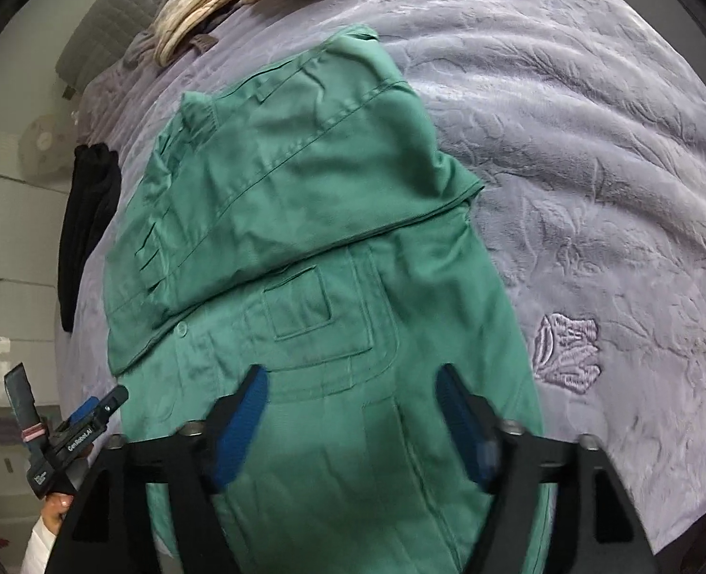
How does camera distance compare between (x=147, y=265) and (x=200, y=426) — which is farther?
(x=147, y=265)

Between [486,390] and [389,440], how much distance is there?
0.062m

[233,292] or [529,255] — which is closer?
[529,255]

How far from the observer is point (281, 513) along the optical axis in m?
0.171

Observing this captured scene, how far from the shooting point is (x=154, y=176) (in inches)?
12.53

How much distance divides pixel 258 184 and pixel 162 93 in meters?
0.520

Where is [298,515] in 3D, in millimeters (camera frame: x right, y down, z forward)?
(-40, 164, 164)

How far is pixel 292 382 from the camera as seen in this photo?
198 millimetres

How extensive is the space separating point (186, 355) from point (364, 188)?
23.3cm

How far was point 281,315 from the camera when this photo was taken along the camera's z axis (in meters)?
0.214

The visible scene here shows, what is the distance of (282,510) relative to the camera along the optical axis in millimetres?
171

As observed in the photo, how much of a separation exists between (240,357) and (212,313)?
5.4cm

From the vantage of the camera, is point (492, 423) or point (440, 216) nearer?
point (492, 423)

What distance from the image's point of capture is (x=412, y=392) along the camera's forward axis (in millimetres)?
161

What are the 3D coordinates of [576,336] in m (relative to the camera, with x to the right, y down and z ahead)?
(0.123, 0.026, 0.127)

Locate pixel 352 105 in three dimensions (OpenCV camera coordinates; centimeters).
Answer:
(-0.1, -14.0, 19.7)

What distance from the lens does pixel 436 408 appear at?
0.153 meters

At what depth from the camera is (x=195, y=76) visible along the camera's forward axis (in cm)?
37.7

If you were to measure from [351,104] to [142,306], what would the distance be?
1.102 ft

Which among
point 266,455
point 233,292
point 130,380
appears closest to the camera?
point 266,455

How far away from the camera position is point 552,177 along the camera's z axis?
14.5 centimetres

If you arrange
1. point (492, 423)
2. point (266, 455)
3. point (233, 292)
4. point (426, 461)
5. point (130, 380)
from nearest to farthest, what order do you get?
point (492, 423), point (426, 461), point (266, 455), point (233, 292), point (130, 380)

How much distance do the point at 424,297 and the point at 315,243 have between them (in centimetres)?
8.2
